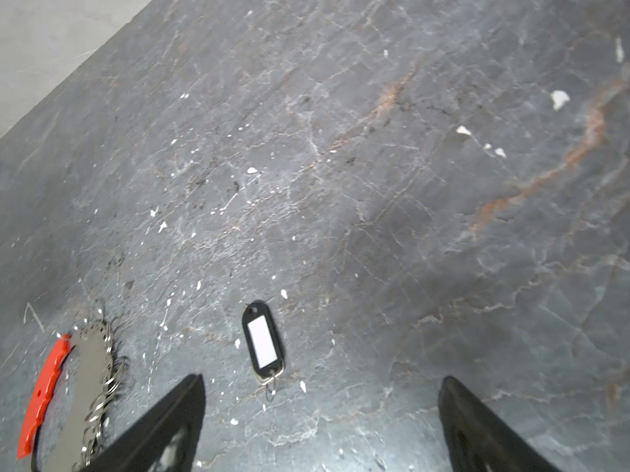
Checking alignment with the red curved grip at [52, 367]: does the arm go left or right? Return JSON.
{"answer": "left"}
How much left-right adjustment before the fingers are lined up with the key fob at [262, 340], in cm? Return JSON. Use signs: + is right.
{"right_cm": -4}
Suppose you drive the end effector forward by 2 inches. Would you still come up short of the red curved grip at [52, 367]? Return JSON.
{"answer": true}
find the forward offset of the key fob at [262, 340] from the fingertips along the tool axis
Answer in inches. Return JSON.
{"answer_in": 3}
